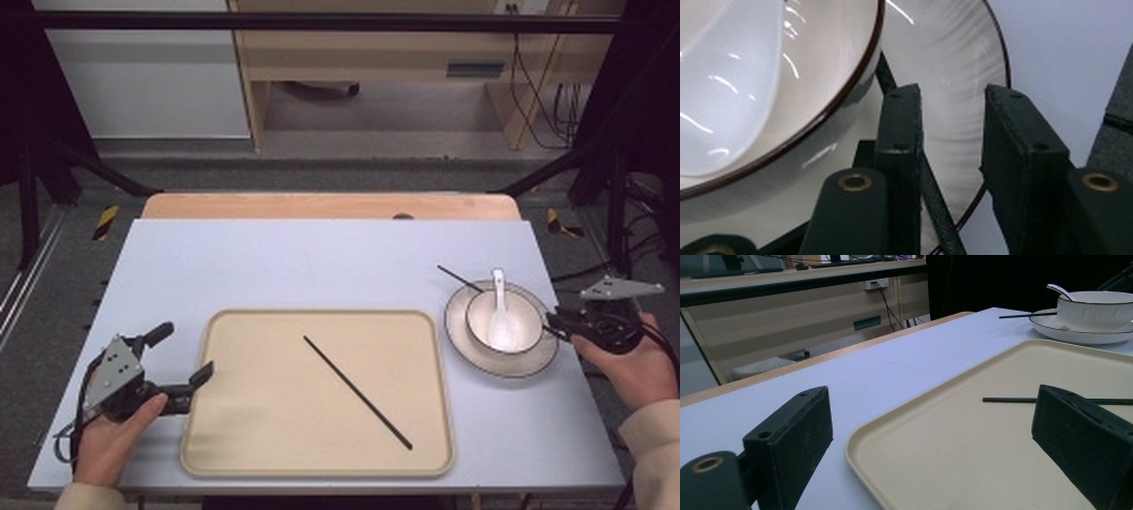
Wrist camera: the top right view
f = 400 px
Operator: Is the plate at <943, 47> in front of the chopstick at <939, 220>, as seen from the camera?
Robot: No
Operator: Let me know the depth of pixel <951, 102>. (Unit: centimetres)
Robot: 17 centimetres
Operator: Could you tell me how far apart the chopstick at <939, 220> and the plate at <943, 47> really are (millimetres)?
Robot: 94 millimetres
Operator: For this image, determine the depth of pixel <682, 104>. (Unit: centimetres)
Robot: 14 centimetres
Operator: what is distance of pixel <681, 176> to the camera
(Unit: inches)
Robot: 5 inches
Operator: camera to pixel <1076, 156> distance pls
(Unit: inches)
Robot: 7 inches
